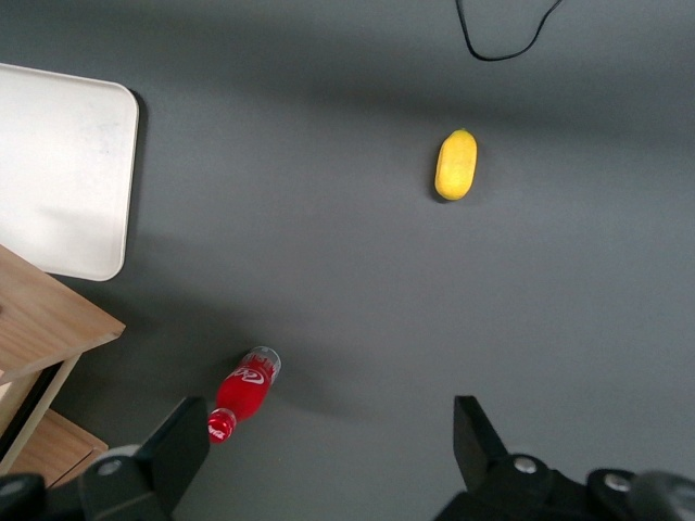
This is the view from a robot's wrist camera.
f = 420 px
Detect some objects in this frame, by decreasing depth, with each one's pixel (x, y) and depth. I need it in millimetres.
- white tray: [67, 143]; 565 mm
- yellow mango: [456, 163]; 516 mm
- red soda bottle: [245, 389]; 476 mm

